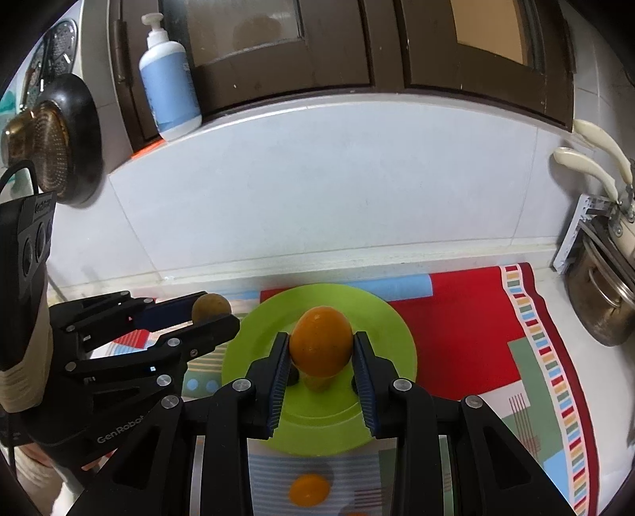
If a person carried the bigger orange seen at (x=320, y=341) to the green plate seen at (x=318, y=423), would they be moving it farther from the camera or closer to the camera?
[A] closer
[B] farther
=> B
Is the gripper opening of 3 inches too narrow to fit around the bigger orange seen at (x=320, y=341)?
[A] No
[B] Yes
=> A
Toward the green plate seen at (x=318, y=423), does the bigger orange seen at (x=320, y=341) need to move up or down in the image?
[A] up
[B] down
=> B
